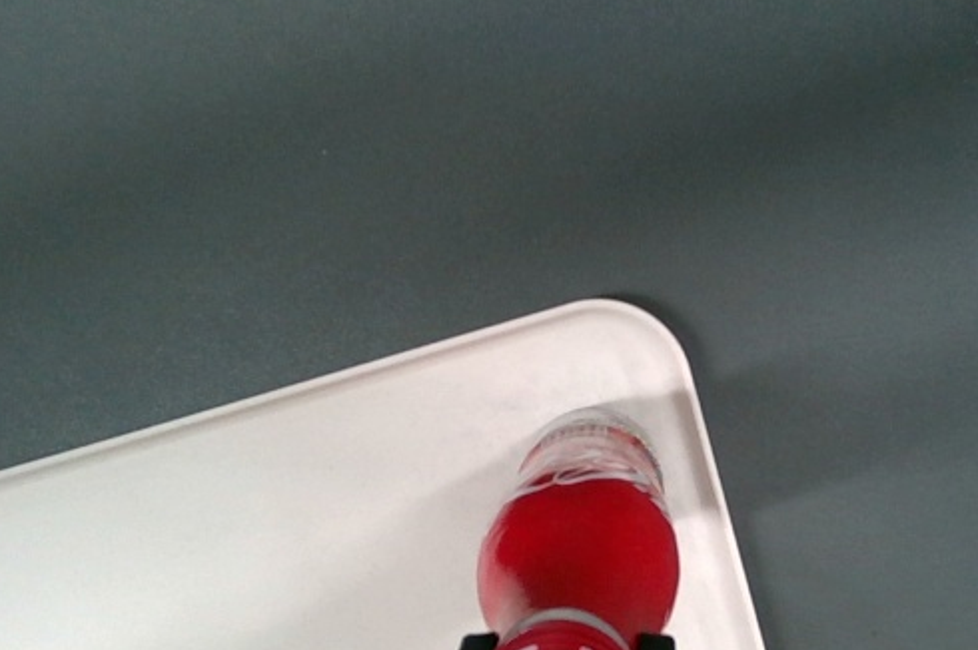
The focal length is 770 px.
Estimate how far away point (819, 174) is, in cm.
27.9
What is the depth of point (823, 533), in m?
0.31
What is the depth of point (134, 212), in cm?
28.1
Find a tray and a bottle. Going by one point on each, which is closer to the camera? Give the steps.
Tray: pixel (200, 585), depth: about 31.4 cm
Bottle: pixel (577, 565), depth: about 16.8 cm
Comparison: 16.8 < 31.4
Closer: bottle
